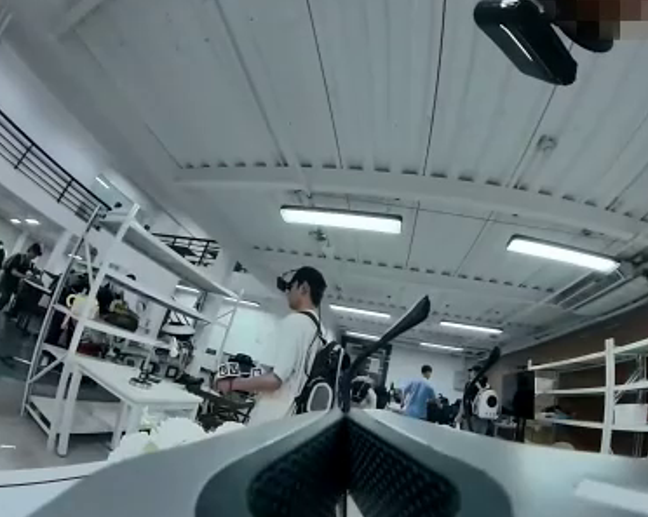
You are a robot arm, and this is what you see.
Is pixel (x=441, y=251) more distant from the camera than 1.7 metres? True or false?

true

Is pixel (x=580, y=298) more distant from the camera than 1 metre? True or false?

true

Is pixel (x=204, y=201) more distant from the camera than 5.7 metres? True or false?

false

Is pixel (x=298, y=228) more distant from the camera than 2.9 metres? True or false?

true

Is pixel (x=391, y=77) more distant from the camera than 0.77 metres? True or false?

true

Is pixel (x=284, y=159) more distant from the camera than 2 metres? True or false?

true

